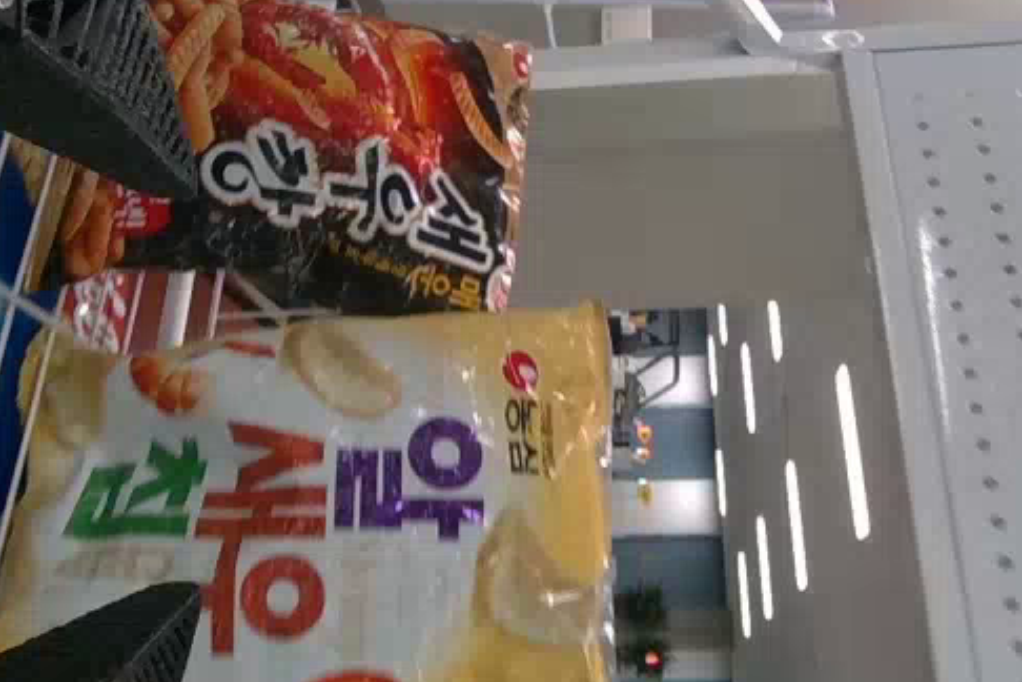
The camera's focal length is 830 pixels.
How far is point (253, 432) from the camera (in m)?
0.29
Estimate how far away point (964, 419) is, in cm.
34.1
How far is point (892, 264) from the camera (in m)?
0.37
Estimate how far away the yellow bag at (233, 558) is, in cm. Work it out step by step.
True size ≈ 21.7 cm
Edge pixels: (2, 564), (608, 550)
Size in pixels = √((608 - 2)² + (564 - 550)²) = 606 px
Depth = focal length × true size / size in pixels = 830 × 21.7 / 606 = 29.7 cm
